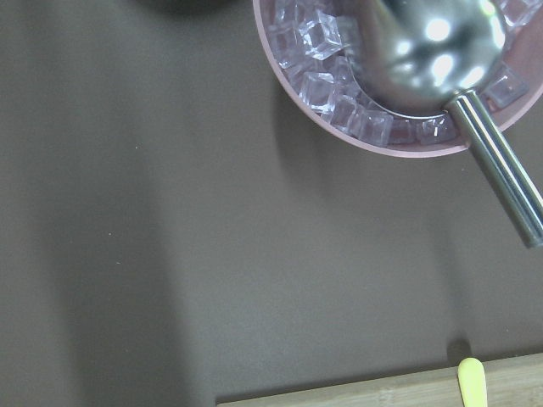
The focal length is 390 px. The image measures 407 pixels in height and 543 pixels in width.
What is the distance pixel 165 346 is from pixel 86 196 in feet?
0.47

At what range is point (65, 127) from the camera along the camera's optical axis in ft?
1.06

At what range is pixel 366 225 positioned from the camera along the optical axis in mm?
341

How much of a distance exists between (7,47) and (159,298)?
240 millimetres

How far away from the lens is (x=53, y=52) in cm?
31.8

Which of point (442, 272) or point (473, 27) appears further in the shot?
point (442, 272)

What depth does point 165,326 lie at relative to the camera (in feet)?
1.10

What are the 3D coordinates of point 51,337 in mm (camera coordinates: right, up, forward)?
(-187, -114, 330)

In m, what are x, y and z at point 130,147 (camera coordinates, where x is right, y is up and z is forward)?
(-0.118, 0.046, 0.327)

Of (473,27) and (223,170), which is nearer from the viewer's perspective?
(473,27)

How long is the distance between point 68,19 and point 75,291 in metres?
0.22

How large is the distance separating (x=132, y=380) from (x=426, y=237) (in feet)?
0.93

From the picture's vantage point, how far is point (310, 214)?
33.8cm

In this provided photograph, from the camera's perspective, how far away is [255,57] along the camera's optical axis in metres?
0.33

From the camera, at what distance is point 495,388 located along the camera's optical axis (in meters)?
0.34

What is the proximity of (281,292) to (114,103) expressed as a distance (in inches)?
8.37

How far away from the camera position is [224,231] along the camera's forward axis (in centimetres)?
33.5

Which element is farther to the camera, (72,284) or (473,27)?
(72,284)

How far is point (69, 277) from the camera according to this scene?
1.079 ft

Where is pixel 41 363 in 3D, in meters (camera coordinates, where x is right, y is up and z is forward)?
(-0.196, -0.137, 0.331)

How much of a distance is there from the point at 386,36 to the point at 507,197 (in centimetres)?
12.0
